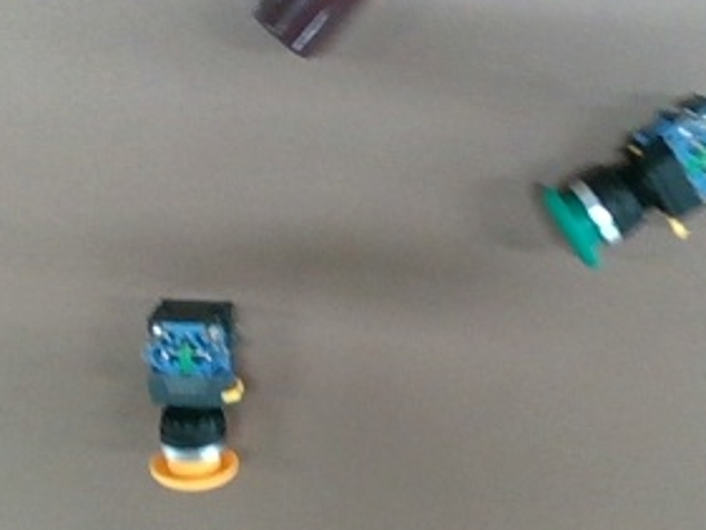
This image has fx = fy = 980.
<question>Distance of the point at (476,355) from the lens?
(1) 797 mm
(2) 133 mm
(3) 241 mm
(4) 439 mm</question>
<answer>4</answer>
<question>How much distance lies between the point at (342,169) and the point at (297,144), point to point? [millimetres]</question>
<answer>22 mm</answer>
<question>Can you tell how far the point at (342,169) is from the camera?
(1) 412 mm
(2) 263 mm
(3) 1015 mm
(4) 647 mm</question>
<answer>1</answer>
<question>The point at (493,239) to the point at (408,518), how far?
(1) 393 mm
(2) 648 mm
(3) 144 mm
(4) 238 mm</question>
<answer>3</answer>
<question>Between the point at (408,518) and the point at (267,41), which is nearer the lens?
(1) the point at (267,41)
(2) the point at (408,518)</question>
<answer>1</answer>
<question>How much distance lies between the point at (267,41) and the point at (184,217), point to point?
(1) 319 mm
(2) 206 mm
(3) 85 mm
(4) 132 mm</question>
<answer>3</answer>
<question>how far away is the point at (493,239) from the camera in this shot
(1) 738 mm
(2) 239 mm
(3) 420 mm</question>
<answer>3</answer>
